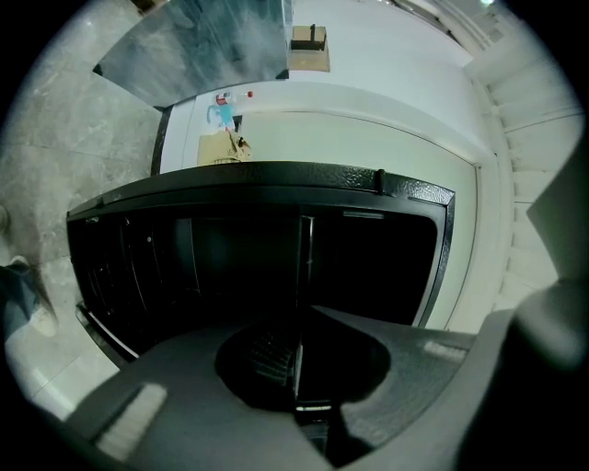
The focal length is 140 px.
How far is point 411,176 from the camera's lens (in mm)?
649

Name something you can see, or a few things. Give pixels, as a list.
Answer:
- thin dark shelf (301, 261)

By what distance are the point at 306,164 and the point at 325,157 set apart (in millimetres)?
667

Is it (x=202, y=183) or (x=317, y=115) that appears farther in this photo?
(x=317, y=115)

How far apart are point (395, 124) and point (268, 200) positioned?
3.454ft

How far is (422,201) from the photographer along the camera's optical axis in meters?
0.107

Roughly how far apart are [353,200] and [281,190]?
0.199 feet

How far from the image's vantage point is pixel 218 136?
53.9 centimetres

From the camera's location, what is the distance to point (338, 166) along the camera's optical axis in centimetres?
10.8

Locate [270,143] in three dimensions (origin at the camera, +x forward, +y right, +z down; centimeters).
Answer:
(65.9, -13.2, -49.6)

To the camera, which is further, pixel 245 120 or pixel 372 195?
pixel 245 120

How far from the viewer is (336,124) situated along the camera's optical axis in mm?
640

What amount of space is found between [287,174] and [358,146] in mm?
782

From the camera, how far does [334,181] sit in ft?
0.353

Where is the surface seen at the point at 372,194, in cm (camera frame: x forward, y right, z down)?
(10.9, 6.7, -3.6)

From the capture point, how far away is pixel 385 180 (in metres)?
0.110

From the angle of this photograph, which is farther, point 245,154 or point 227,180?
point 245,154

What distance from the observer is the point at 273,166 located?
0.347 feet
